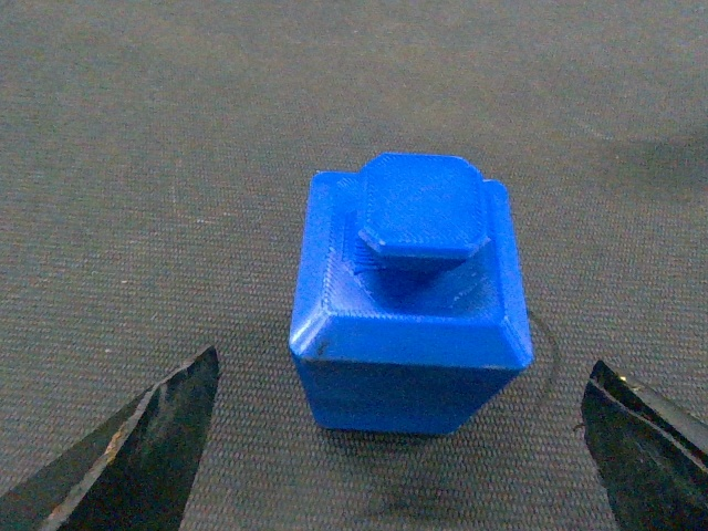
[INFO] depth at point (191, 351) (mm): 156
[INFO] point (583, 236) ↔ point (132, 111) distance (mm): 217
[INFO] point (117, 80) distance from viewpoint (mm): 230
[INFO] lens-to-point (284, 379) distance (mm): 150
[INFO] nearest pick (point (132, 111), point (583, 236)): point (583, 236)
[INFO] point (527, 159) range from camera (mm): 210
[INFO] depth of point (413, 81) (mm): 238
